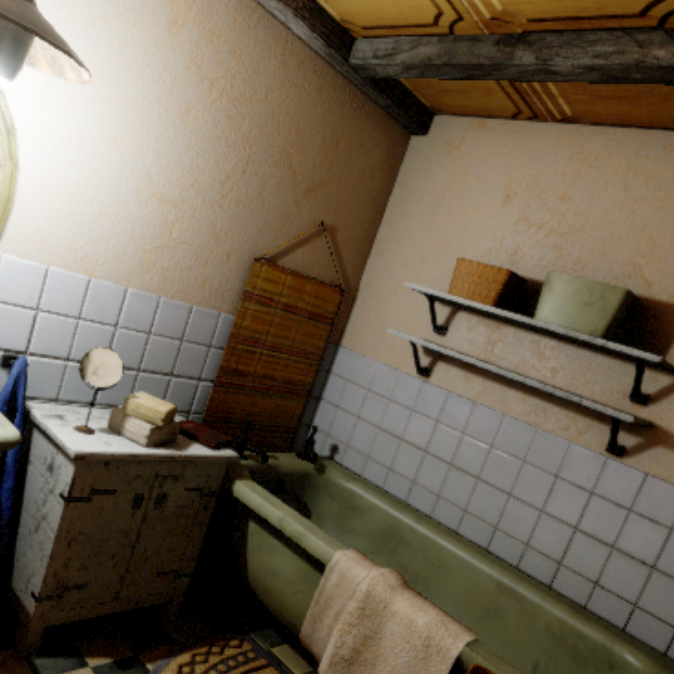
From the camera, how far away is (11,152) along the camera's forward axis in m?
2.13

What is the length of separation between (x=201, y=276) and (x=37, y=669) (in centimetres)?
181

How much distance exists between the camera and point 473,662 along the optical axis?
181cm

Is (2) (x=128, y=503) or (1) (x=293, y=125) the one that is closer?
(2) (x=128, y=503)

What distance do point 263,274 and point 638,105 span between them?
186 centimetres

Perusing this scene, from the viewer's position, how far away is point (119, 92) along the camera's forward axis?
238 centimetres

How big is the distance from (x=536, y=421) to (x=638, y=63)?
1539mm

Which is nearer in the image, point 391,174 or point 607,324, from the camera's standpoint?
point 607,324

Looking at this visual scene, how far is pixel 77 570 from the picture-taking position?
7.36 feet

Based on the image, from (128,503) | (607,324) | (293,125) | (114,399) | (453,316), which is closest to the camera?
(128,503)

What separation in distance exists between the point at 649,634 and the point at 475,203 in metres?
2.28

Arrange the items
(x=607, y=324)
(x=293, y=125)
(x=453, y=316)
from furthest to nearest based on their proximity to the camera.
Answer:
1. (x=453, y=316)
2. (x=293, y=125)
3. (x=607, y=324)

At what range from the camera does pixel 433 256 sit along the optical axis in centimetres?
344

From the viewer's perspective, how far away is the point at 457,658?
1.84m

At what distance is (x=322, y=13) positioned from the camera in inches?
112

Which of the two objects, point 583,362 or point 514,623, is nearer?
point 514,623

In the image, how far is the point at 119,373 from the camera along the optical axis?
2325 millimetres

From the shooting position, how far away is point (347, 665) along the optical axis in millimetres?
2017

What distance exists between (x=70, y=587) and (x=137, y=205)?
1.60 metres

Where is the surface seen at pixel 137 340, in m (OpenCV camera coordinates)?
(-0.92, 0.03, 2.71)

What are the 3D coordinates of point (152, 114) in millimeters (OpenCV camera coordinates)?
(-752, -888, 2497)

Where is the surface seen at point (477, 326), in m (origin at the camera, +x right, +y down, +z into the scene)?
(0.76, -0.04, 3.18)

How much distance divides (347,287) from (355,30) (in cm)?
135
